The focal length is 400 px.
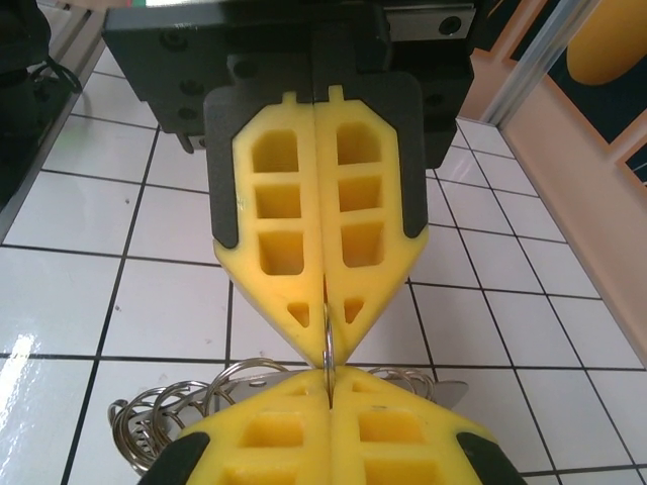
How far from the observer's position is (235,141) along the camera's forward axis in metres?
0.093

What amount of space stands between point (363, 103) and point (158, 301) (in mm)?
315

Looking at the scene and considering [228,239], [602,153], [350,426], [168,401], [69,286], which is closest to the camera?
[350,426]

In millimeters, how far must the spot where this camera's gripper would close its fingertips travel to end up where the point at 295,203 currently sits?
46

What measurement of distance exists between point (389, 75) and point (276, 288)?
0.057 meters

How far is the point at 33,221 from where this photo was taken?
36.6 centimetres

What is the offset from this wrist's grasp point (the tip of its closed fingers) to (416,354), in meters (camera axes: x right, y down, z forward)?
(0.091, 0.073, 0.306)

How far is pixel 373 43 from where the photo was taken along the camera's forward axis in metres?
0.095

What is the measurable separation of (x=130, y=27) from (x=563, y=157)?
75.7 cm

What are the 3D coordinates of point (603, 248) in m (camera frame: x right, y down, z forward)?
(0.423, 0.002, 0.598)

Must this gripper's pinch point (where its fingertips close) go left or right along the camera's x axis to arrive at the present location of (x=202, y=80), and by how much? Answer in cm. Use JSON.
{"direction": "left", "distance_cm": 3.6}

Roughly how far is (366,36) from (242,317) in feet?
1.013

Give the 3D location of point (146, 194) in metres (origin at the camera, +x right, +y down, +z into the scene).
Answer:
(-0.189, -0.056, 0.425)

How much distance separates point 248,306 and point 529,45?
718 mm

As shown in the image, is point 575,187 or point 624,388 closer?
point 624,388

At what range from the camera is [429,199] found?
1.873 feet

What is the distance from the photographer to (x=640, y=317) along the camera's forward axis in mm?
536

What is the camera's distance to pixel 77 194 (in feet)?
1.310

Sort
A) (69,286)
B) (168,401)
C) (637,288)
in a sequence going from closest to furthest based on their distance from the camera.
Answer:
(168,401), (69,286), (637,288)

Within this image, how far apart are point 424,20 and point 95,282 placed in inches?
13.46

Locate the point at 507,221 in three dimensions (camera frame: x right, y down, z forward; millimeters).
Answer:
(277, -37, 595)

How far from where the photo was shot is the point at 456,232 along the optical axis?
54.1 cm

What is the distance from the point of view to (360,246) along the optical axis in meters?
0.100

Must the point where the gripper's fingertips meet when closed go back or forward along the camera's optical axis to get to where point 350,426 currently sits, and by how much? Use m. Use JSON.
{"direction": "back", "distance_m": 0.028}

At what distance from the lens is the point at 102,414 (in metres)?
0.287

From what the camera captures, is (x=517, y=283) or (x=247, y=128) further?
(x=517, y=283)

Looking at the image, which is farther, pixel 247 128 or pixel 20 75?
pixel 20 75
